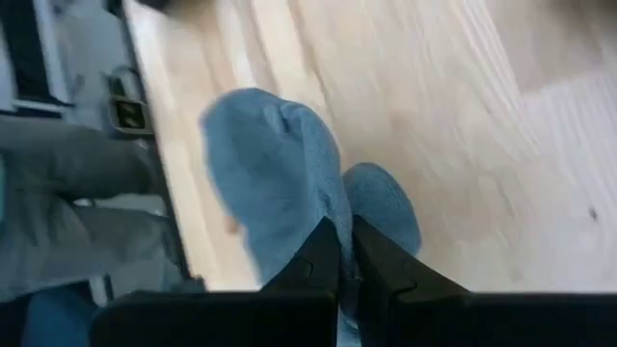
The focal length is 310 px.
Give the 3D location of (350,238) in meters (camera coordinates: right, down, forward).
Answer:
(0.011, 0.017, 0.088)

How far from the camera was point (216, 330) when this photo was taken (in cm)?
3.6

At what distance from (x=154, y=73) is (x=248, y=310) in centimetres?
44.0

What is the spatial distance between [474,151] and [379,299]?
8.15 inches

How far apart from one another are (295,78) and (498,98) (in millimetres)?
176

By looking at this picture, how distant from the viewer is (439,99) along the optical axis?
9.66 inches

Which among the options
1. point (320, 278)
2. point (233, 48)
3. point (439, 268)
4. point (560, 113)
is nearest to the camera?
point (320, 278)

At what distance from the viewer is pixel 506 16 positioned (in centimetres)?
22.3

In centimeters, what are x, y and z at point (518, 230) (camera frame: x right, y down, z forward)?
(15.1, 3.9, 22.4)

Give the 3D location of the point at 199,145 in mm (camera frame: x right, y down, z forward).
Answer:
(-130, -37, 365)

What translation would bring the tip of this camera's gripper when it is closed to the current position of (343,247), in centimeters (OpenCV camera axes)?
(-0.1, 0.1, -2.3)

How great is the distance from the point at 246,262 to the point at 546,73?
0.311 m

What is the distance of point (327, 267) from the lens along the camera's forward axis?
0.223 feet

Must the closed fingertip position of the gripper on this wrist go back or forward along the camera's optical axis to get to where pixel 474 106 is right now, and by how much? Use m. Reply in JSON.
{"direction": "forward", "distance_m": 0.125}

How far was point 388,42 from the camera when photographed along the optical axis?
0.262 metres

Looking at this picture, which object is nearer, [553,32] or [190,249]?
[553,32]

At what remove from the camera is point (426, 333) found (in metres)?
0.045

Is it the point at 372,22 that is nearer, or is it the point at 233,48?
the point at 372,22

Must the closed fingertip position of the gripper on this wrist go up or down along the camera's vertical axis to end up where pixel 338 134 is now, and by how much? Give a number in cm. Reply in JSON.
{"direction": "up", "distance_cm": 5.7}

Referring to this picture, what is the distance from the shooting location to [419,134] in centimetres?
25.3

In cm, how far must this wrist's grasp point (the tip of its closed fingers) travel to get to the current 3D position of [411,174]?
16.6

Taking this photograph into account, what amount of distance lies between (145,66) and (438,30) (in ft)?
1.186

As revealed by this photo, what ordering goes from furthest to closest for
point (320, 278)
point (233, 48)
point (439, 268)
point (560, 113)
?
point (233, 48) > point (439, 268) > point (560, 113) > point (320, 278)

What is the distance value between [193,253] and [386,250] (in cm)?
34.7

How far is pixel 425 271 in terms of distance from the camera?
0.217ft

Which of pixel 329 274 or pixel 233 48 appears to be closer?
pixel 329 274

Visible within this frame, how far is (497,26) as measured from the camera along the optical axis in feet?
0.741
